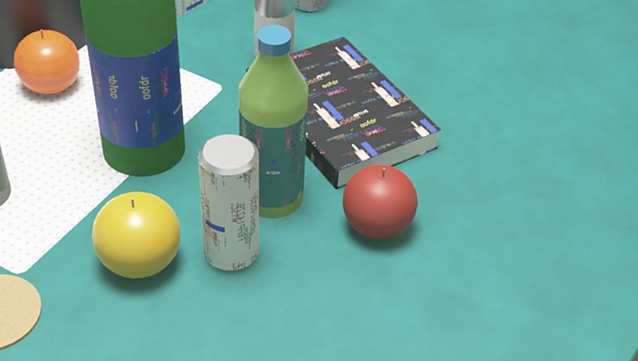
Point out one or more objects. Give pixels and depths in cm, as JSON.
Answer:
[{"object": "bottle", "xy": [275, 122], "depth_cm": 89.3}]

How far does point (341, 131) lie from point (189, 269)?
232 mm

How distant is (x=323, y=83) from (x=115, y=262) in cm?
34.5

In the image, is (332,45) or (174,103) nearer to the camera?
(174,103)

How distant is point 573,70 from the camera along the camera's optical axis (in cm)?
118.4

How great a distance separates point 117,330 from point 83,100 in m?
0.333

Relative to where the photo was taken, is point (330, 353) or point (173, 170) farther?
point (173, 170)

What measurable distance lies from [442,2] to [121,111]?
509 millimetres

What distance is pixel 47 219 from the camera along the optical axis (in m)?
0.967

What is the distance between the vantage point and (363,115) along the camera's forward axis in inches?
41.80

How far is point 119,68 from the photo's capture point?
3.013 feet

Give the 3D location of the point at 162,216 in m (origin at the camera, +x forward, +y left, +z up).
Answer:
(0.885, 0.142, -0.033)

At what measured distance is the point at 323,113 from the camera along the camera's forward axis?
106.1 cm

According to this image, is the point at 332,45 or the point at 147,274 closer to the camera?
the point at 147,274

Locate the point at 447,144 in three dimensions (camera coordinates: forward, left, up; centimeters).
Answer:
(107.5, -14.2, 4.0)

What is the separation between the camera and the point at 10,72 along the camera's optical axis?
3.715 feet

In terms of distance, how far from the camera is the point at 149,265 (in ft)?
2.893

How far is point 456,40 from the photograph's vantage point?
3.998 feet
